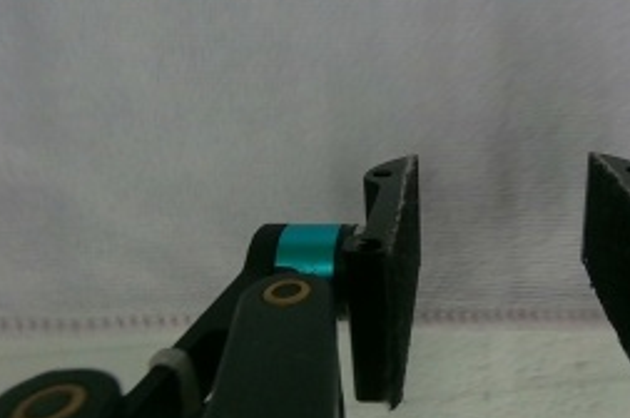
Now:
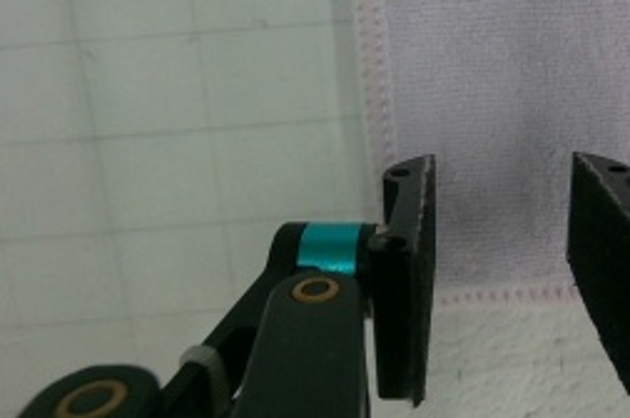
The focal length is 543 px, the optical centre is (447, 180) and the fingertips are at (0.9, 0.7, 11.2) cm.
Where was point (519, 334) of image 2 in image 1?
[543, 358]
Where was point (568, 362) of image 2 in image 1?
[589, 383]
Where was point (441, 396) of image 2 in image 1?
[471, 416]
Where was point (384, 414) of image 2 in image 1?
out of view
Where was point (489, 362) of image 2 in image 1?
[515, 384]
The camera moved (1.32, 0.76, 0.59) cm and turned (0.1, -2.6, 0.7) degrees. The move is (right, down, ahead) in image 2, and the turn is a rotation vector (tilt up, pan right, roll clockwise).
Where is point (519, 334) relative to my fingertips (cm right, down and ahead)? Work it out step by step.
In image 1: (543, 358)
Lens distortion: small
With the camera's turn undone = (543, 358) rotated by (-0.1, 2.6, -0.7) degrees = (571, 359)
Shift in x = 571 - 519 = 52 px
Pixels from centre = 571 - 447 = 124 px
Depth = (focal length × move right - pixels from centre × move ahead) / shift = (543 × 1.32 - 124 × 0.59) / 52 = (716.76 - 73.16) / 52 = 643.6 / 52 = 12.4 cm
Right of the camera = (x - centre x) × depth / focal length = (519 - 447) × 12.4 / 543 = 1.6 cm
Down from the camera = (y - centre y) × depth / focal length = (334 - 180) × 12.4 / 543 = 3.5 cm
From the fingertips = (right, down, depth) - fingertips = (1.6, 3.5, 12.4) - (0.9, 0.7, 11.2) = (0.7, 2.8, 1.2) cm
Would closing now pinch that exact spot? no
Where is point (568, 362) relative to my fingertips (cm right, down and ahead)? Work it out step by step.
In image 1: (589, 383)
Lens distortion: small
With the camera's turn undone = (589, 383) rotated by (-0.1, 2.6, -0.7) degrees = (618, 385)
Shift in x = 618 - 568 = 50 px
Pixels from centre = 618 - 447 = 171 px
Depth = (focal length × move right - pixels from centre × move ahead) / shift = (543 × 1.32 - 171 × 0.59) / 50 = (716.76 - 100.89) / 50 = 615.87 / 50 = 12.3 cm
Right of the camera = (x - centre x) × depth / focal length = (568 - 447) × 12.3 / 543 = 2.7 cm
Down from the camera = (y - centre y) × depth / focal length = (362 - 180) × 12.3 / 543 = 4.1 cm
From the fingertips = (right, down, depth) - fingertips = (2.7, 4.1, 12.3) - (0.9, 0.7, 11.2) = (1.8, 3.4, 1.1) cm
Would closing now pinch that exact spot? no
